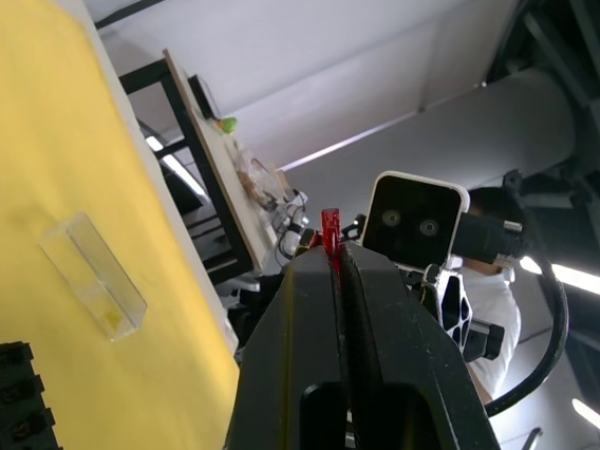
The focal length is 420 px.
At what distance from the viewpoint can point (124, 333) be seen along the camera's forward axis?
31.1 cm

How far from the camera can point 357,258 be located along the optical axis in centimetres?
8.6

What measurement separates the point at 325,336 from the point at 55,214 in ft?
1.02

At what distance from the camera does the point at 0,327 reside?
21.3 centimetres

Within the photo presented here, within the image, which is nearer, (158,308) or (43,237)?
(43,237)

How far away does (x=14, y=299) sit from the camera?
23.1 cm

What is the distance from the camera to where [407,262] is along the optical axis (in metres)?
0.20

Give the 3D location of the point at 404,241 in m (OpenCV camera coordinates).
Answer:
(0.051, 0.008, 0.205)

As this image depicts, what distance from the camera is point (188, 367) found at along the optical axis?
1.444 feet

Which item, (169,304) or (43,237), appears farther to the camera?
(169,304)

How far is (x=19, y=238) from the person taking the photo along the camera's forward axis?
259 mm

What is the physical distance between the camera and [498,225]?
0.649 feet

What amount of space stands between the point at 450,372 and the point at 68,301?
11.14 inches

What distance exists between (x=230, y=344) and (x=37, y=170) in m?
0.40

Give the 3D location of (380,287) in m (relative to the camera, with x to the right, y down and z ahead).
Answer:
(0.014, 0.011, 0.074)

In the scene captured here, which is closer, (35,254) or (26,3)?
(35,254)

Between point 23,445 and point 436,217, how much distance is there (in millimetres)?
197
